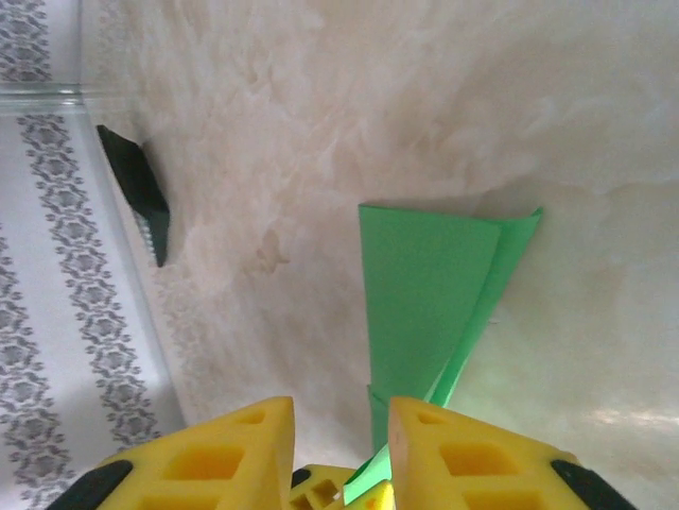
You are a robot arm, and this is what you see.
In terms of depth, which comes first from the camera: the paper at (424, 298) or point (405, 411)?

Point (405, 411), I think.

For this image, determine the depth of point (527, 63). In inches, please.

Roughly 4.7 inches.

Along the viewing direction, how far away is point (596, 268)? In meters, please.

Looks like 0.119 meters.

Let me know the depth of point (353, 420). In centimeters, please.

Looks like 25.2 centimeters.

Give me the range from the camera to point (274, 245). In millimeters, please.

Point (274, 245) sits about 278 millimeters away.

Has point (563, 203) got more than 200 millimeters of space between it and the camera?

no

